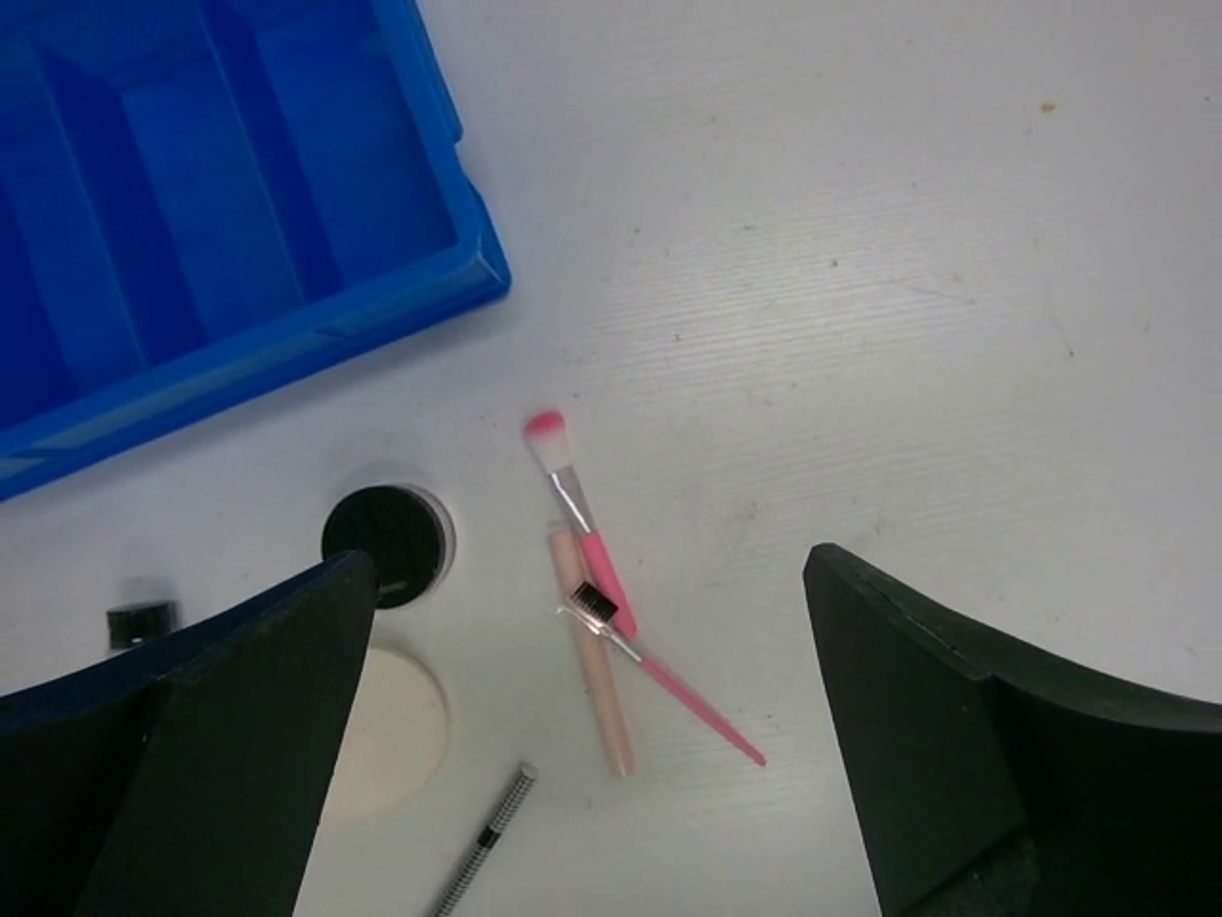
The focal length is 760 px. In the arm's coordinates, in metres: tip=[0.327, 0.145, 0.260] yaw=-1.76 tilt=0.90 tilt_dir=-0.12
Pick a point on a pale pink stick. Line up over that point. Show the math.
Pale pink stick: at (566, 554)
Spot straight below the gripper: (647, 513)
Error right in the image ~ -0.041 m
Error up in the image ~ -0.020 m
Image right, in the arm's axes = (cos(yaw), sin(yaw)) = (cos(-1.76), sin(-1.76)) = (-0.188, -0.982)
Image up, in the arm's axes = (-sin(yaw), cos(yaw)) = (0.982, -0.188)
Move = error right * image right + error up * image up = -0.041 * (-0.188, -0.982) + (-0.020) * (0.982, -0.188) = (-0.012, 0.044) m
Goal = tip + move = (0.327, 0.145) + (-0.012, 0.044) = (0.315, 0.189) m
Length of the move = sqrt((-0.012)**2 + 0.044**2) = 0.046 m
Lined up to begin with (within 0.02 m)? 0.046 >= 0.02, so no
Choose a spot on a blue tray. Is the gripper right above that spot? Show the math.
Blue tray: at (239, 205)
Spot straight below the gripper: (647, 513)
Error right in the image ~ -0.213 m
Error up in the image ~ 0.166 m
Image right, in the arm's axes = (cos(yaw), sin(yaw)) = (cos(-1.76), sin(-1.76)) = (-0.188, -0.982)
Image up, in the arm's axes = (-sin(yaw), cos(yaw)) = (0.982, -0.188)
Move = error right * image right + error up * image up = -0.213 * (-0.188, -0.982) + 0.166 * (0.982, -0.188) = (0.203, 0.178) m
Goal = tip + move = (0.327, 0.145) + (0.203, 0.178) = (0.530, 0.323) m
Length of the move = sqrt(0.203**2 + 0.178**2) = 0.270 m
Lined up (within 0.02 m)? 0.270 >= 0.02, so no
